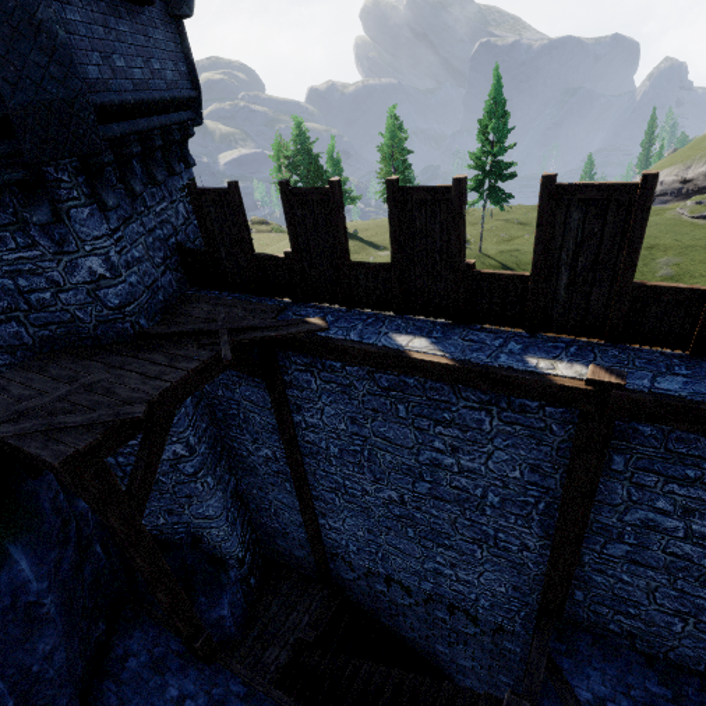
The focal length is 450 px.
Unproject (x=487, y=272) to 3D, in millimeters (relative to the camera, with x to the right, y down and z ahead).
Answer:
(1856, -1082, 6235)

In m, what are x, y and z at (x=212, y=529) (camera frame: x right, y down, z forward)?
(-3.15, 3.99, 9.79)

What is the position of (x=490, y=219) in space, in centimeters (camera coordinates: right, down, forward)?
(1802, -1721, 5985)

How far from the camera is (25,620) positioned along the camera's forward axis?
20.2 feet

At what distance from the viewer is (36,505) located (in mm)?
6653

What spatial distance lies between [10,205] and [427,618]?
10.9m

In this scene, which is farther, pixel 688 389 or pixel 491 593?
pixel 491 593

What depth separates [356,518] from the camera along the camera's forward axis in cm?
915

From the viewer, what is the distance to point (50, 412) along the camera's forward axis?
5.81m

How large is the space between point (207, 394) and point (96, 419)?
4.16 metres

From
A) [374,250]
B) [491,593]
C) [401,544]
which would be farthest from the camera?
[374,250]

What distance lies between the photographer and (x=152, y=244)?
8209 mm

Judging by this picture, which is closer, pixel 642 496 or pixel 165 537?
pixel 642 496

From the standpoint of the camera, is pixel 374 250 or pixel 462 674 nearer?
pixel 462 674

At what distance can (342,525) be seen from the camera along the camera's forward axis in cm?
957

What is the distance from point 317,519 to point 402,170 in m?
54.2

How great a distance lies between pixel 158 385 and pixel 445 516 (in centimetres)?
521

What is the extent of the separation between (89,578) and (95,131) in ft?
22.8

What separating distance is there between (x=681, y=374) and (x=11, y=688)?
9816 mm

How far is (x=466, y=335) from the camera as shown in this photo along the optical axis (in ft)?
21.2

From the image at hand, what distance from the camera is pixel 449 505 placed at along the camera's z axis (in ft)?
24.6

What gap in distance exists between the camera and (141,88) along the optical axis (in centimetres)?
754

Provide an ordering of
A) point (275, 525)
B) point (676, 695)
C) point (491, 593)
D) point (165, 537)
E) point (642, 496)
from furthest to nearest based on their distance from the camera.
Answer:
point (275, 525) > point (165, 537) > point (491, 593) > point (676, 695) > point (642, 496)
